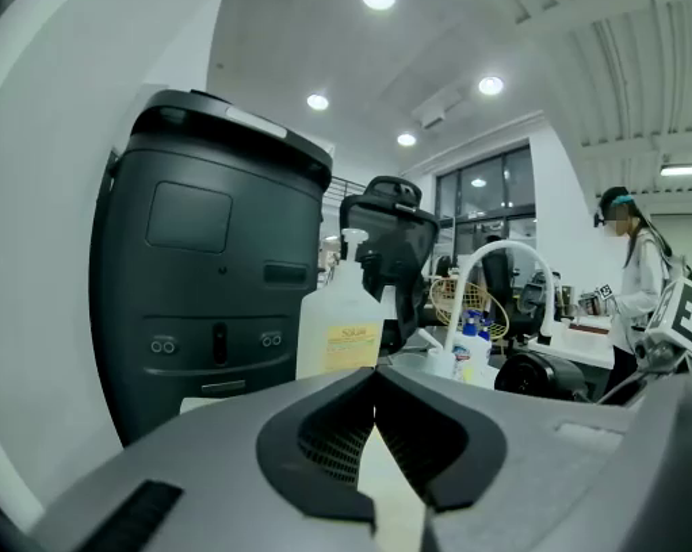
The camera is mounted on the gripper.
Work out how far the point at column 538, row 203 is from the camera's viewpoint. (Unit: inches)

116.3 inches

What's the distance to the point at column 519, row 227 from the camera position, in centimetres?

367.1 centimetres

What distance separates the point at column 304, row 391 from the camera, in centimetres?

7.8 centimetres

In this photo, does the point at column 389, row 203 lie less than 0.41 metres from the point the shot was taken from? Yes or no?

no

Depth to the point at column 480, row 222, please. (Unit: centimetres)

471.1 centimetres

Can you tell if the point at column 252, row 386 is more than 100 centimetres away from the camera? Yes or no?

no

